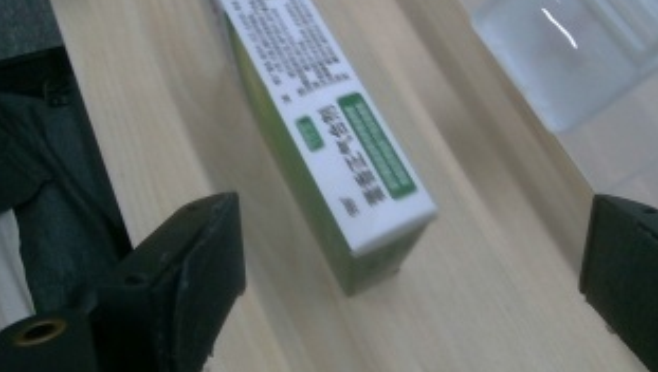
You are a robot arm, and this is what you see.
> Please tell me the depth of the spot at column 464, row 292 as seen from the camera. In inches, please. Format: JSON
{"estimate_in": 8.3}
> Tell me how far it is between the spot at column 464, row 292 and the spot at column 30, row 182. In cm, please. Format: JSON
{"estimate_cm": 29.5}
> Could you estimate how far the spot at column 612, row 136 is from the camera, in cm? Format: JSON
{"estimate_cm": 24.1}
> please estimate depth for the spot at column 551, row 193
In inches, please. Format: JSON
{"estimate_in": 9.0}
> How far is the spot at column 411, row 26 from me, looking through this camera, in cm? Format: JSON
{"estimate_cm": 26.5}
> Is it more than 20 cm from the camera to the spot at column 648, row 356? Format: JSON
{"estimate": false}
